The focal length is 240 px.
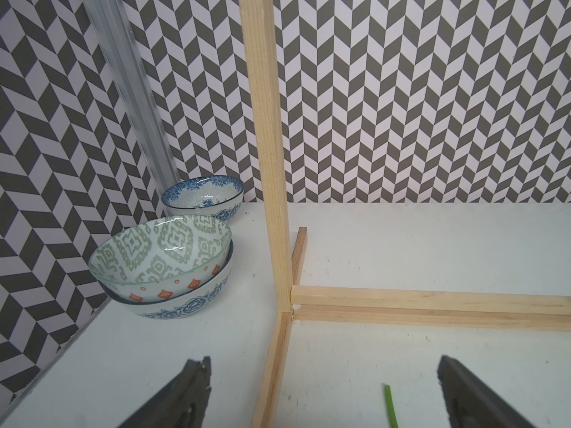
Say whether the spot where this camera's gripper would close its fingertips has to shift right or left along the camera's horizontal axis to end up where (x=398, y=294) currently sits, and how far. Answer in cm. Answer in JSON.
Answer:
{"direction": "right", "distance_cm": 10.2}

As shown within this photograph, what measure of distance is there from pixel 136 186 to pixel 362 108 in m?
0.41

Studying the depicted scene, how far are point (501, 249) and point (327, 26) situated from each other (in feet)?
1.30

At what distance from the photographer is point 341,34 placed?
1.200ft

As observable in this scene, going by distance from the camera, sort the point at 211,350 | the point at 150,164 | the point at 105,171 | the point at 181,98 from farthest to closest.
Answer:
the point at 150,164
the point at 181,98
the point at 105,171
the point at 211,350

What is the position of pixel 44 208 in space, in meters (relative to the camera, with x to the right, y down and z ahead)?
(-0.279, -0.005, 0.316)

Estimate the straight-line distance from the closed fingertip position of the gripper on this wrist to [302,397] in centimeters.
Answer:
12.8

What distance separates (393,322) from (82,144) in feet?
1.47

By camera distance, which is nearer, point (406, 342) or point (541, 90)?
point (406, 342)

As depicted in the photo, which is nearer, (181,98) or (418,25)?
(418,25)

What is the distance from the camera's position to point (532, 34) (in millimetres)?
328

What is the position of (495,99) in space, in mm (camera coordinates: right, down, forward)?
(345, -177, 368)

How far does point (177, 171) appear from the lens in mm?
506

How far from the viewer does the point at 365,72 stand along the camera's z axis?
0.38 meters

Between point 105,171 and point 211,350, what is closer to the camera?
point 211,350

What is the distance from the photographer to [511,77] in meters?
0.35

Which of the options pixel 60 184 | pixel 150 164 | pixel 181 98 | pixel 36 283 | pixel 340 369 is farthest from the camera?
pixel 150 164

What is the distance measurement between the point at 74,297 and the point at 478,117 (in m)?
0.66

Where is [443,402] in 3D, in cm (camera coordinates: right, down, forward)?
(5.6, 6.3, 7.5)

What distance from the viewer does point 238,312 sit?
0.866 ft

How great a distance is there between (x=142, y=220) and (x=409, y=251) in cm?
46.1

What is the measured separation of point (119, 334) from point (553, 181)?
0.72 metres

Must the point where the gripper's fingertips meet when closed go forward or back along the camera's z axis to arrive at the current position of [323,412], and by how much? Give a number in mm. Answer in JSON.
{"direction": "forward", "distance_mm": 85}

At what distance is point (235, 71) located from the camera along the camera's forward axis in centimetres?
41.1

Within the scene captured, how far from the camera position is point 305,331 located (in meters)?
0.23

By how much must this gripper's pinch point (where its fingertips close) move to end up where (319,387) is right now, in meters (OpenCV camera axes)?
(0.018, 0.081, 0.100)

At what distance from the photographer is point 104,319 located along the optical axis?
273 millimetres
